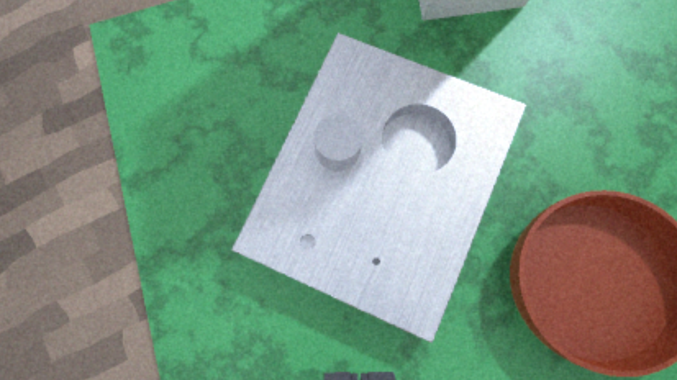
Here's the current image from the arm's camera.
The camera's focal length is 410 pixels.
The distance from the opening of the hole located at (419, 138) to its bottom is 1.3 cm.
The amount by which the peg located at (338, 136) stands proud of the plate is 1.9 cm.
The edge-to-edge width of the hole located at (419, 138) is 4.1 cm.
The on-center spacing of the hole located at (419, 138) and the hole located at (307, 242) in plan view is 8.3 cm.
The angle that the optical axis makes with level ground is 76 degrees.
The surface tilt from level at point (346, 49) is 0 degrees.
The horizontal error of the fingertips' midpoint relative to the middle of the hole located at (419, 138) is 11.8 cm.
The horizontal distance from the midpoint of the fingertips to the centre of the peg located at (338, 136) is 10.5 cm.
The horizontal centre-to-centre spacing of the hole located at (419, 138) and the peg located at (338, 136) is 4.5 cm.
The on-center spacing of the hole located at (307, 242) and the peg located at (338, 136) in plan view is 5.4 cm.
